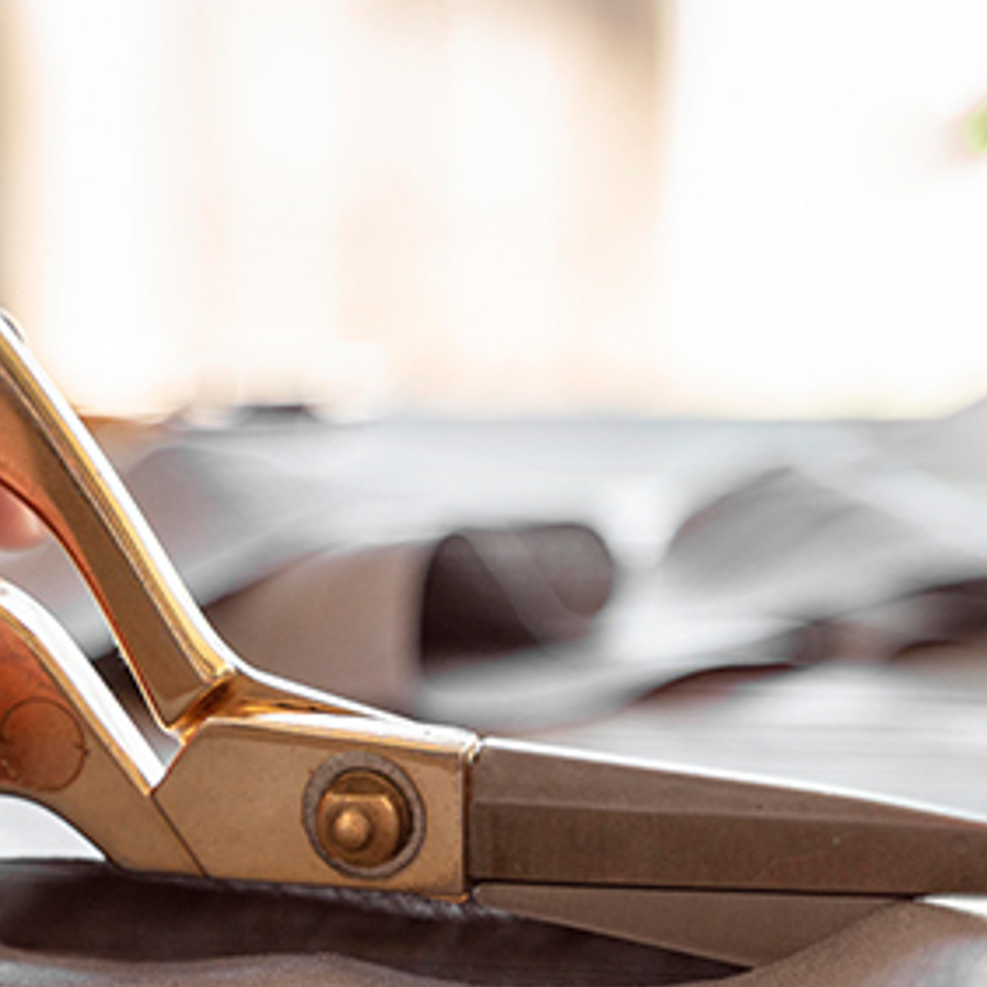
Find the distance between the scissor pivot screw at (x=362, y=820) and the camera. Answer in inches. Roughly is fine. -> 13
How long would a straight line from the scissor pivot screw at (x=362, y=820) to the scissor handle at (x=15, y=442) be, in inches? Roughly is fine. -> 3
